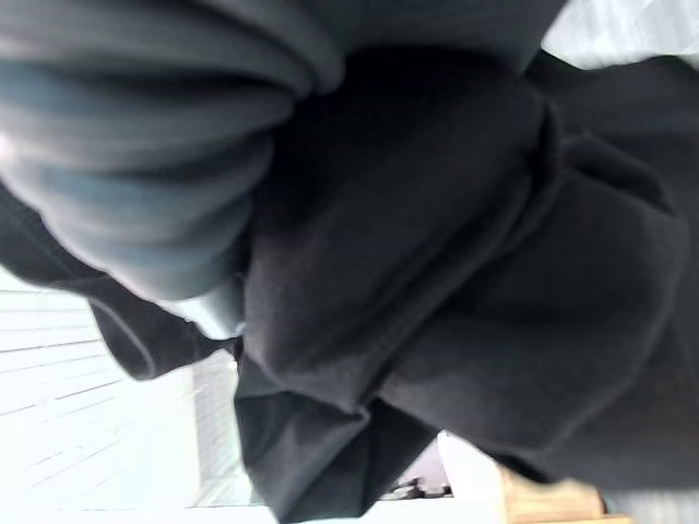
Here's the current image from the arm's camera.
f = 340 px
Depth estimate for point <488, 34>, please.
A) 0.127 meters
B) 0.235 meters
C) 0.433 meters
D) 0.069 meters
D
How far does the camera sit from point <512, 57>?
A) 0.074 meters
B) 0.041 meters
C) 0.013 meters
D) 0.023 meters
A
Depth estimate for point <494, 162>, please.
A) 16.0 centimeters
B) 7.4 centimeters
B
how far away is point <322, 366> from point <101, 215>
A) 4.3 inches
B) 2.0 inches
B
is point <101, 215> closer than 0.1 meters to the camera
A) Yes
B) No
A
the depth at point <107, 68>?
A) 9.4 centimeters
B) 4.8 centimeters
B
